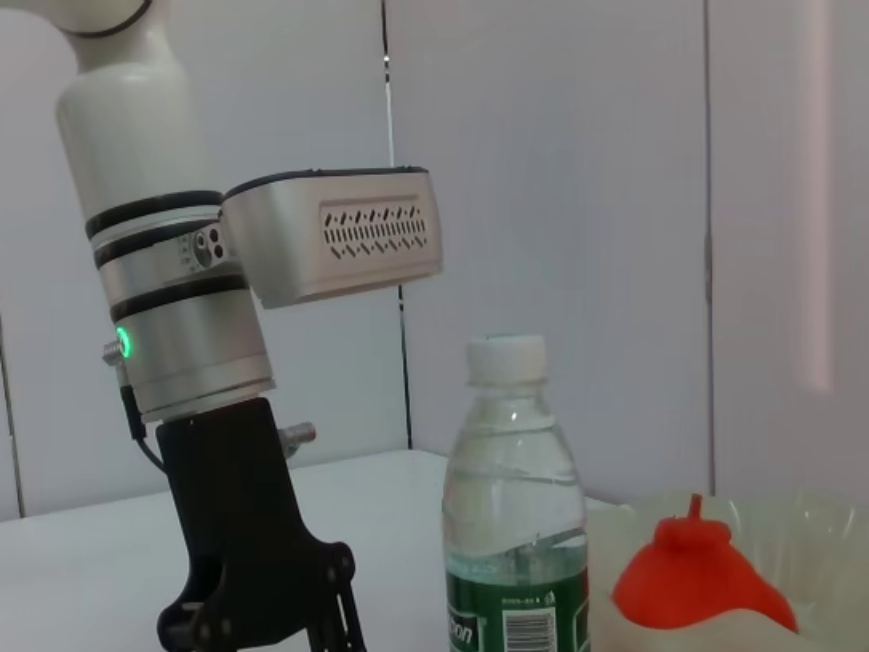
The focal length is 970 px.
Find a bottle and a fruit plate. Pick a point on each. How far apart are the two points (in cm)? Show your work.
Bottle: pixel (514, 537), depth ≈ 38.3 cm
Fruit plate: pixel (807, 543), depth ≈ 55.1 cm
Gap in the image plane ≈ 19.2 cm
Depth gap = 55.1 - 38.3 = 16.8 cm
Total distance = sqrt(gap in the image plane^2 + depth gap^2) = sqrt(19.2^2 + 16.8^2) = 25.5 cm
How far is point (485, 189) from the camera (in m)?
0.877
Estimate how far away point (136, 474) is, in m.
0.919
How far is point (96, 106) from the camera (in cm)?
36.7
